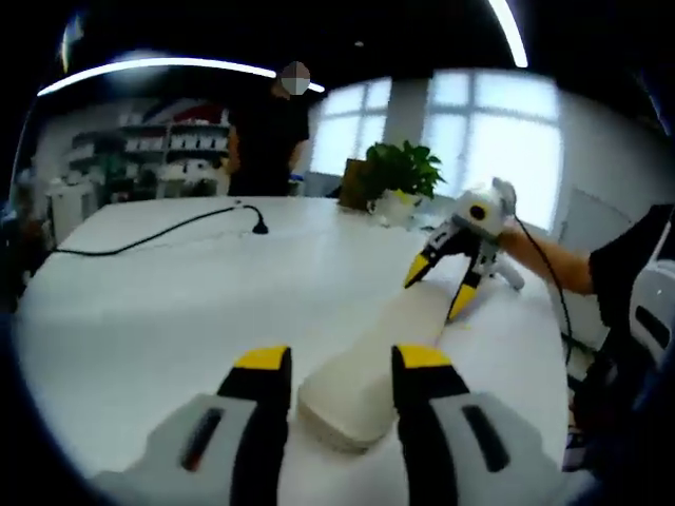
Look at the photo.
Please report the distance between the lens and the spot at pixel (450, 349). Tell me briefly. 20.2 cm.
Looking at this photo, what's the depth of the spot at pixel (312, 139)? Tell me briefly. Somewhere near 399.6 cm.
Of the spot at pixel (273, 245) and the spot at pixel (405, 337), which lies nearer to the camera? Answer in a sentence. The spot at pixel (405, 337) is nearer.
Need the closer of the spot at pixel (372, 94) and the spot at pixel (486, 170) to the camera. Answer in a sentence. The spot at pixel (486, 170) is nearer the lens.
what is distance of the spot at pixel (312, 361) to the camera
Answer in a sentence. I'd estimate 16.7 cm.
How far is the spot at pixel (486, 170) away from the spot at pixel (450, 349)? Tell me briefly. About 248.3 cm apart.
